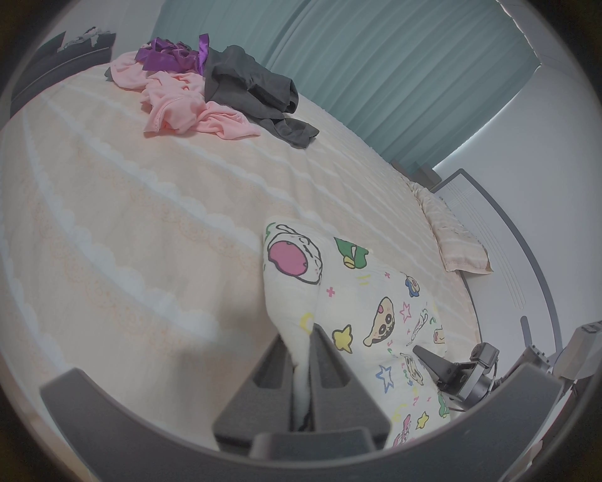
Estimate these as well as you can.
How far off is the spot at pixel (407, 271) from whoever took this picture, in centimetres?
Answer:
28.2cm
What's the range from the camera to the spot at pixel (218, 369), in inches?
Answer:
3.0in
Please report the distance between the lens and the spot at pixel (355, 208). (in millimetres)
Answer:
281mm
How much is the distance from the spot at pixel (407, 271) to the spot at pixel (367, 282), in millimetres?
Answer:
221mm
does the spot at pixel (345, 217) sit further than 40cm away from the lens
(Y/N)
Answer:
N
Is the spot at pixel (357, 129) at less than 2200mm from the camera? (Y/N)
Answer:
Y
